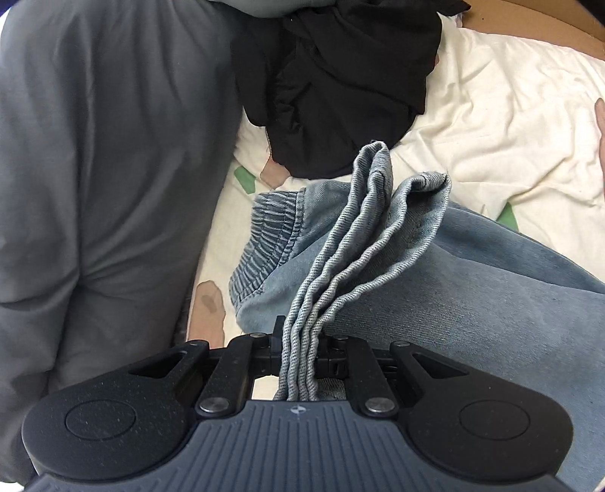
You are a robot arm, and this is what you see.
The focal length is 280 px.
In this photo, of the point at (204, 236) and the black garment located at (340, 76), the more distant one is the point at (204, 236).
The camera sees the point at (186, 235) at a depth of 0.384 m.
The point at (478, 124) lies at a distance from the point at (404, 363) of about 0.287 m.
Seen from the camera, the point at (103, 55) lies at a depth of 0.203 m.
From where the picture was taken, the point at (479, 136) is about 0.233 m away.
